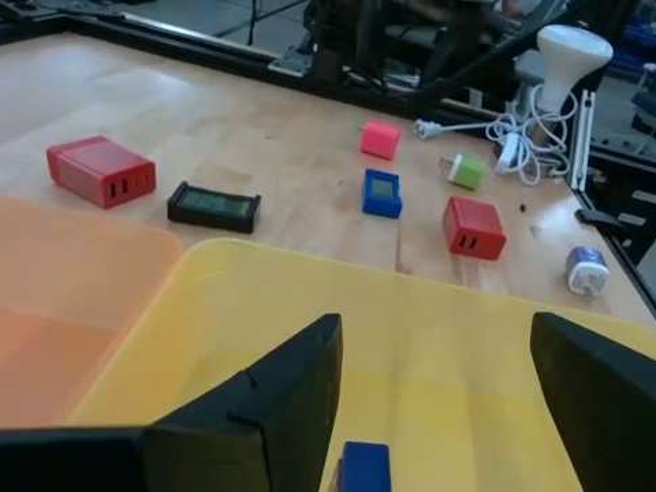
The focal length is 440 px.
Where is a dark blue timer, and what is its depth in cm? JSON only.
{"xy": [365, 466], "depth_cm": 14.2}
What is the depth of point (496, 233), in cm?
38.0
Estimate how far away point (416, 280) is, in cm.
23.0
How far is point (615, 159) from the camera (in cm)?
68.3
